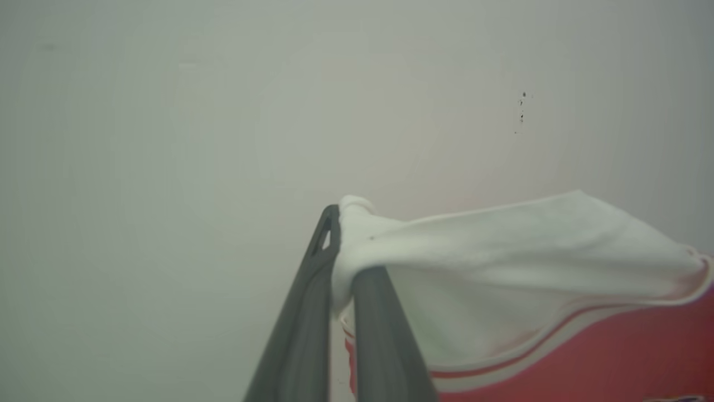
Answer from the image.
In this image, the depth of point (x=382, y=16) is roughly 0.346 meters.
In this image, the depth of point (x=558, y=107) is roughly 0.337 meters.
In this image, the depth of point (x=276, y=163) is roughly 0.328 meters.
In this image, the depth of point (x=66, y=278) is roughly 0.334 meters.
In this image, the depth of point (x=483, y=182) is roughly 0.340 meters.
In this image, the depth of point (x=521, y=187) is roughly 0.342 meters.
